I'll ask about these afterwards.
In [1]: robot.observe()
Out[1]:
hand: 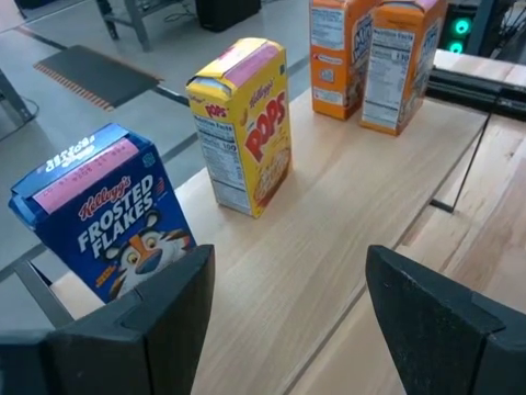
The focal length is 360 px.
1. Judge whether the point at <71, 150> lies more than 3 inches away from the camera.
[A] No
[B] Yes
[B] Yes
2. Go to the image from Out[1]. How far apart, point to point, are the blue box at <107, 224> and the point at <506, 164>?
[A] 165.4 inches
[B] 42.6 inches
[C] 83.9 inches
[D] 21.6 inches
[D] 21.6 inches
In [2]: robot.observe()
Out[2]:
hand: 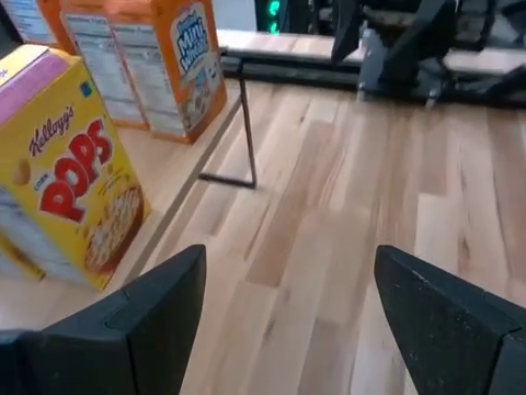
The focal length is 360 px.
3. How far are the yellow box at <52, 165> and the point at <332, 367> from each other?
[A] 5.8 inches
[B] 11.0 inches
[B] 11.0 inches
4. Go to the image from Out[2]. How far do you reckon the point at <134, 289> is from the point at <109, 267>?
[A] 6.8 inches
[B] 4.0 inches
[A] 6.8 inches
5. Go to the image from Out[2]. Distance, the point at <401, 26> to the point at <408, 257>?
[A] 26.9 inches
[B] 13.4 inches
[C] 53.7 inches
[B] 13.4 inches
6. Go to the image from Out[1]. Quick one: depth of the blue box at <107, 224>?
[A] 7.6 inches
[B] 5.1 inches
[A] 7.6 inches
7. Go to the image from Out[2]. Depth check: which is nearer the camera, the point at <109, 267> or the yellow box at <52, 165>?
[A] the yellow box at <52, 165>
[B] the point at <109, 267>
[A] the yellow box at <52, 165>
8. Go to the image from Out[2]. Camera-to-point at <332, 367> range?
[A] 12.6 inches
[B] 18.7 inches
[A] 12.6 inches
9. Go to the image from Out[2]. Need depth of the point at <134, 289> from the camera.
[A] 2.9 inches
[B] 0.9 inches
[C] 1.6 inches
[A] 2.9 inches
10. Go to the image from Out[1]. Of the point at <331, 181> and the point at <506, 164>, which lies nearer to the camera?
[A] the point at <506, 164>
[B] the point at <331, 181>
[B] the point at <331, 181>
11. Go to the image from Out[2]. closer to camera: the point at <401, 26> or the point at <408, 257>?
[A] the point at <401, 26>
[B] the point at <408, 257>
[B] the point at <408, 257>
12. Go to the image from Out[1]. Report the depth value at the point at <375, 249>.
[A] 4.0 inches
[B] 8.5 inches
[A] 4.0 inches
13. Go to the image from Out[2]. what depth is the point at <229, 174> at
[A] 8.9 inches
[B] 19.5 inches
[B] 19.5 inches
